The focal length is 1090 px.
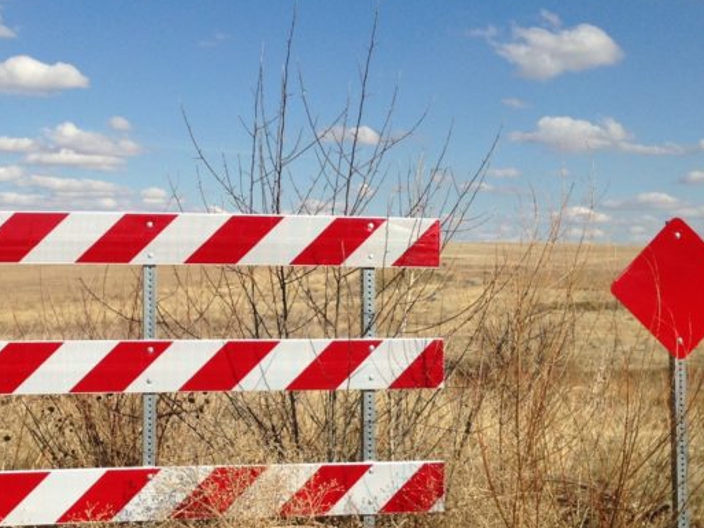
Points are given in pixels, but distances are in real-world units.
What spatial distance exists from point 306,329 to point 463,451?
3.59ft

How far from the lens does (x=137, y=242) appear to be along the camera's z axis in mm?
4893

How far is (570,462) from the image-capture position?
5.73 meters

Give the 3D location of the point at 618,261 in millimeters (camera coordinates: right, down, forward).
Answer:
(1384, -17, 5885)

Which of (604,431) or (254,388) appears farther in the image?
(604,431)

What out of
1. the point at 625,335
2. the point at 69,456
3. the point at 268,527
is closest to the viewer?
the point at 268,527

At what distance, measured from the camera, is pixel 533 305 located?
5.19 metres

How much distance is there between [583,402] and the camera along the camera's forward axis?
597cm

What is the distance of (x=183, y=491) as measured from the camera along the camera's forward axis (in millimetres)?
4722

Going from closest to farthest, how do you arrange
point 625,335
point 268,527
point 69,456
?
point 268,527 → point 69,456 → point 625,335

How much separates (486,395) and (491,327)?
1.28 feet

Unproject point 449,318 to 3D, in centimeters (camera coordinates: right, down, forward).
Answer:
(51, 29, 589)

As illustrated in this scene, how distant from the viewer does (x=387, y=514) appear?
17.3 ft

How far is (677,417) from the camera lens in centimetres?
501

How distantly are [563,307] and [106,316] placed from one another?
2.57 metres

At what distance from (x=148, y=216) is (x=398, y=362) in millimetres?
1358

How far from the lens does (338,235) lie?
520 centimetres

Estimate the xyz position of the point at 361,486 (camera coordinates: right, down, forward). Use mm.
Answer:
(38, 1012, 5024)

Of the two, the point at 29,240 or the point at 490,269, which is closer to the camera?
the point at 29,240

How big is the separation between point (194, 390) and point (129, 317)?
4.30 ft

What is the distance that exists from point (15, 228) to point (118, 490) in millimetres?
1239

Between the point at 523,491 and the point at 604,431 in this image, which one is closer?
the point at 523,491

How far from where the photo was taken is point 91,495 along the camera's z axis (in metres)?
4.65
